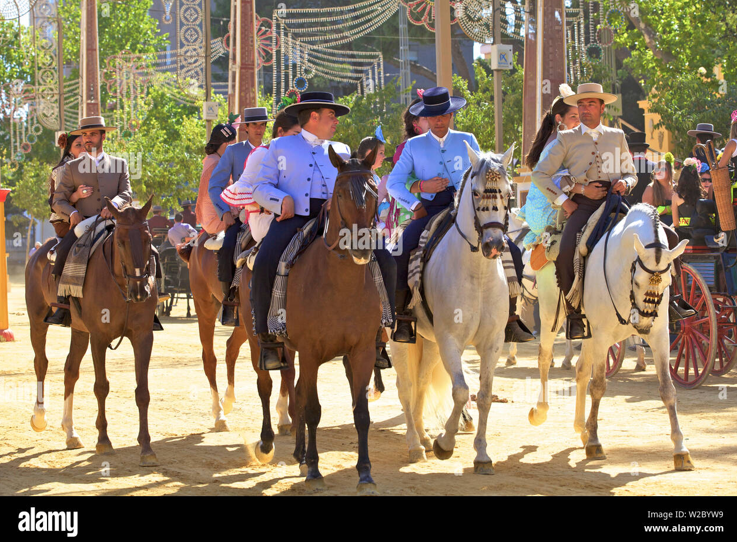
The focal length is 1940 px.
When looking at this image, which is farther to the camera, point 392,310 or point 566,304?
point 566,304

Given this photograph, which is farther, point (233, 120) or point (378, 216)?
point (233, 120)

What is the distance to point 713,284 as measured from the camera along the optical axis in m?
25.9

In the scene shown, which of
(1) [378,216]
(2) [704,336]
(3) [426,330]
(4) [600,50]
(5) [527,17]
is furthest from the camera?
(4) [600,50]

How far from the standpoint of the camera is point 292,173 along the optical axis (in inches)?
642

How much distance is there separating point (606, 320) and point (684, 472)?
77.3 inches

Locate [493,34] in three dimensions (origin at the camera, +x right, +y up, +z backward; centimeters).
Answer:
(300, 567, -4667)

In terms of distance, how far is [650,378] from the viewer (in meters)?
27.2

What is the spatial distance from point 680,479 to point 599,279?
2.79m

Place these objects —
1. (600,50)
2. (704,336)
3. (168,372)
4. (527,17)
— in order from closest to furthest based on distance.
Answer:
(704,336) → (168,372) → (527,17) → (600,50)

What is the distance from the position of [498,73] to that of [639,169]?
11.8m

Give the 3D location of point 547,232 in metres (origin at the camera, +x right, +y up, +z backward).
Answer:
(1.83, 0.39, -19.90)

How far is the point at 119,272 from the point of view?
59.1ft

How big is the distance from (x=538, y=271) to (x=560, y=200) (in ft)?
7.81

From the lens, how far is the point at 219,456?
1761 centimetres

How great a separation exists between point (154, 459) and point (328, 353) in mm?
2768

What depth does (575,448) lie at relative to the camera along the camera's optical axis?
18048 mm

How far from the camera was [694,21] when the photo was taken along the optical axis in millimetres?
53071

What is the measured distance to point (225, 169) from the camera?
21781mm

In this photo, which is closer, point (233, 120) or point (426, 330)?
point (426, 330)

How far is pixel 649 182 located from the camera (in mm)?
33242

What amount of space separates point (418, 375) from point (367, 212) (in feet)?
17.2

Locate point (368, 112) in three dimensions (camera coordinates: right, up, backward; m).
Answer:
(-0.01, 6.49, -79.68)
